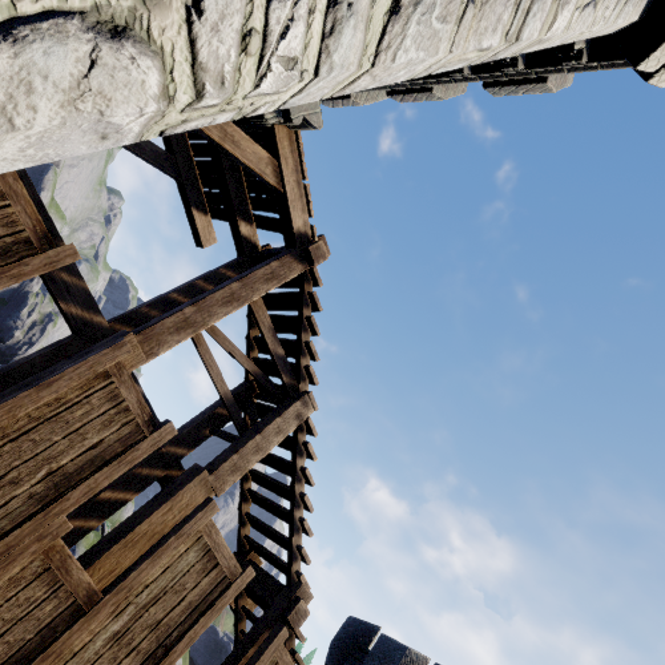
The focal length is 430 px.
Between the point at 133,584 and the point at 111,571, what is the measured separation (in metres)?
0.80

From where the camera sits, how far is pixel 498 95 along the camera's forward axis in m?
9.37

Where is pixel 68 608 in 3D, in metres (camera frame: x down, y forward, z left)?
(2.37, 3.85, 2.28)

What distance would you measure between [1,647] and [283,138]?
578cm

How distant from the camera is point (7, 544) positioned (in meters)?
3.44

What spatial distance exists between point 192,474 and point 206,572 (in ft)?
3.73

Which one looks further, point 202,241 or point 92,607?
point 202,241

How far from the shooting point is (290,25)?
1514mm

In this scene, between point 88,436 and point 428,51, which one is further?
point 88,436

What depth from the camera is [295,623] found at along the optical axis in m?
6.35

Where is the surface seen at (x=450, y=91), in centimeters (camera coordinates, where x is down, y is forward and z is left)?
(-608, 1029, -294)

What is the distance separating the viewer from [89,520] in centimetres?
588

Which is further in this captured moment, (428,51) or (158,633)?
(158,633)

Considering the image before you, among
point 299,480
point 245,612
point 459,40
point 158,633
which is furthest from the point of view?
point 245,612

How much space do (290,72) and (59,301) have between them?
4981mm

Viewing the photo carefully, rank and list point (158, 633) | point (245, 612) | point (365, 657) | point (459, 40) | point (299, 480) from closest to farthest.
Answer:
point (459, 40)
point (158, 633)
point (299, 480)
point (245, 612)
point (365, 657)

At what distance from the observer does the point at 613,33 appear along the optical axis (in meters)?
6.28

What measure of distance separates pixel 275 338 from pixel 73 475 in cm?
307

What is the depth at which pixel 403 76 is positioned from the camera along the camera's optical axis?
99.6 inches

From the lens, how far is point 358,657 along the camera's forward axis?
1646 cm

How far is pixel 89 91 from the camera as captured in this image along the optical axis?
3.78 feet

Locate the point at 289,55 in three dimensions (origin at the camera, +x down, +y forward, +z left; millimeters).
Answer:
(-1082, 1590, 169)

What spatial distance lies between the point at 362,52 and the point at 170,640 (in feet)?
17.8
